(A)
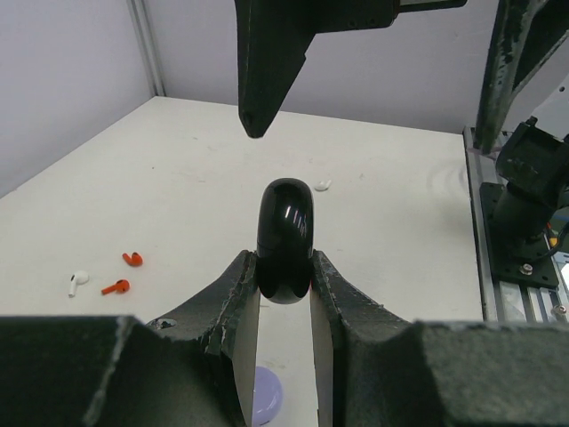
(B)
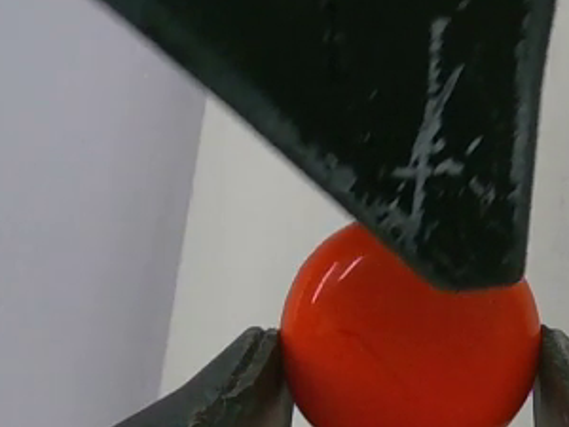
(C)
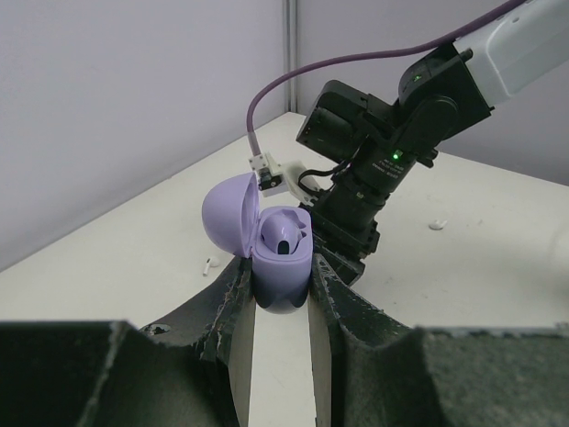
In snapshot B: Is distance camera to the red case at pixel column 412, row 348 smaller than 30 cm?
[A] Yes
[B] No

[A] Yes

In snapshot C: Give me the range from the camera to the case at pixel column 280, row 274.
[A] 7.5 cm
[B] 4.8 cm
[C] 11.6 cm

[C] 11.6 cm

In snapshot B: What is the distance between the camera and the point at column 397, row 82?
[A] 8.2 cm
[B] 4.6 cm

[A] 8.2 cm

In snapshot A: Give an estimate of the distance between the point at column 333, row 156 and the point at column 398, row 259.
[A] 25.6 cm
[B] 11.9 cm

[A] 25.6 cm

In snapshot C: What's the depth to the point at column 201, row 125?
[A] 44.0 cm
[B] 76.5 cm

[B] 76.5 cm

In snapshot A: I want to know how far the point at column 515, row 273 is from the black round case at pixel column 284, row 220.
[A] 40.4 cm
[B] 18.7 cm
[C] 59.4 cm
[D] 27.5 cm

[A] 40.4 cm

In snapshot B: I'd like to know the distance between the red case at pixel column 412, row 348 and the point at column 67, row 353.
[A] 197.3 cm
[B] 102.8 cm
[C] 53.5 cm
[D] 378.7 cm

[C] 53.5 cm

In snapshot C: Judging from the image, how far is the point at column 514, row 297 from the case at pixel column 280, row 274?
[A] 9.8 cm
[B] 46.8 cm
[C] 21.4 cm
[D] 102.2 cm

[B] 46.8 cm

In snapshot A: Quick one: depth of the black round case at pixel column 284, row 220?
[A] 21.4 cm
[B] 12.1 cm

[B] 12.1 cm

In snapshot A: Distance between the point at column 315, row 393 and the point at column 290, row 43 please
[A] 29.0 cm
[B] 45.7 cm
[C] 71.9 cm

[A] 29.0 cm

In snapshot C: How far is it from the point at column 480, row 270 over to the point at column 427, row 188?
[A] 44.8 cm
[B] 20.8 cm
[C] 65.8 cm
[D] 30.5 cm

[B] 20.8 cm

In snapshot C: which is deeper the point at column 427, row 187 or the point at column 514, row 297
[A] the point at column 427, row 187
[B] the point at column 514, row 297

[A] the point at column 427, row 187

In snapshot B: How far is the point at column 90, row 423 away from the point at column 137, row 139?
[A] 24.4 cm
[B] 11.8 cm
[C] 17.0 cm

[A] 24.4 cm

